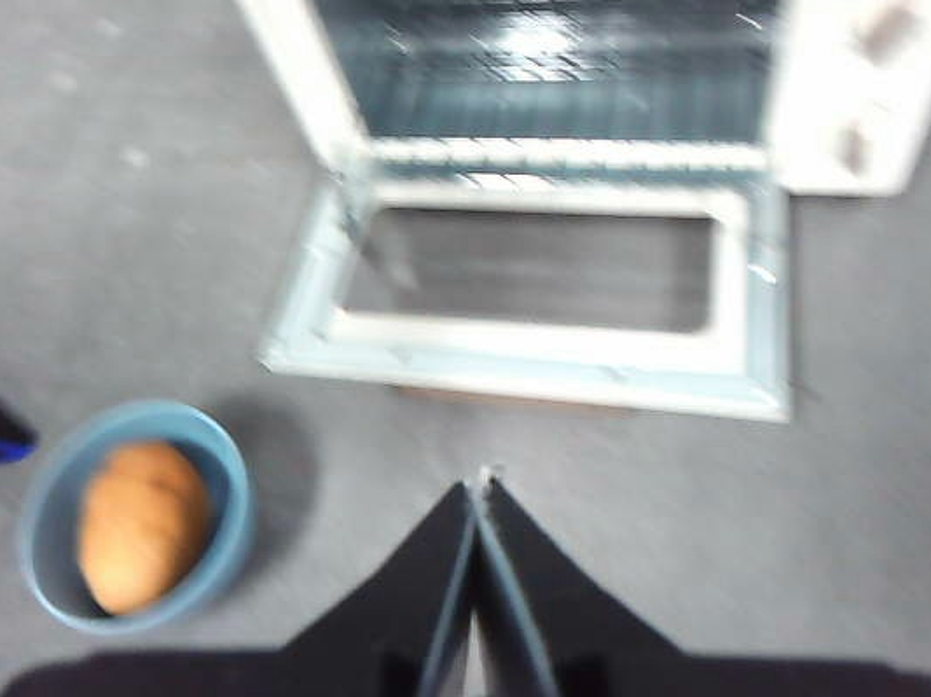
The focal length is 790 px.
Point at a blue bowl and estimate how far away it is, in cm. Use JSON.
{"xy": [226, 516], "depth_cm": 44.9}
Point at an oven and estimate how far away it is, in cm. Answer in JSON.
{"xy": [888, 35], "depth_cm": 36.6}
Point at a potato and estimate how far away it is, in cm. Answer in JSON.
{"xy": [142, 526], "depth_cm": 40.3}
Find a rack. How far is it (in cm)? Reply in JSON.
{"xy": [556, 77], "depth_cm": 49.0}
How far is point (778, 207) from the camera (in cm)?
48.2
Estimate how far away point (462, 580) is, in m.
0.10
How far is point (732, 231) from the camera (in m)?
0.48
